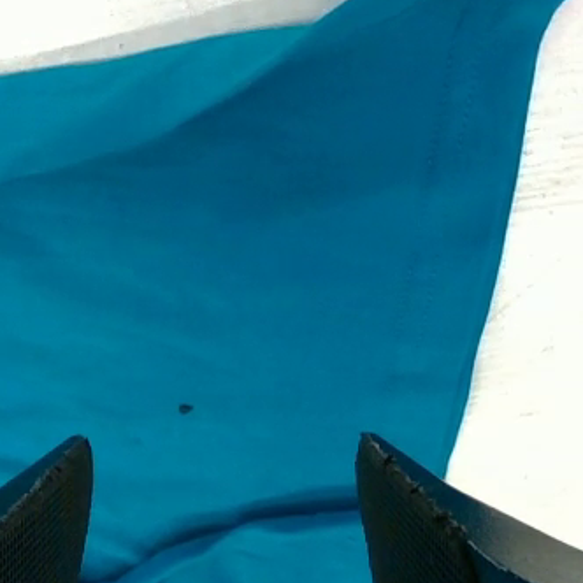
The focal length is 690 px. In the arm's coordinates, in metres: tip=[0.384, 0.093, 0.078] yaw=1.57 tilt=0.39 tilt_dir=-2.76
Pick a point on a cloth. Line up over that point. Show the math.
Cloth: at (208, 255)
Where the gripper would land: (260, 300)
Gap right in the picture ~ -0.015 m
Gap up in the picture ~ 0.014 m
Picture right, in the arm's axes = (cos(yaw), sin(yaw)) = (cos(1.57), sin(1.57)) = (0.001, 1.000)
Picture up, in the arm's axes = (-sin(yaw), cos(yaw)) = (-1.000, 0.001)
Move = gap right * picture right + gap up * picture up = -0.015 * (0.001, 1.000) + 0.014 * (-1.000, 0.001) = (-0.014, -0.015) m
New position = tip + move = (0.384, 0.093) + (-0.014, -0.015) = (0.370, 0.078) m
Length of the move = sqrt((-0.014)**2 + (-0.015)**2) = 0.021 m
Lined up already (within 0.02 m)? 0.021 >= 0.02, so no
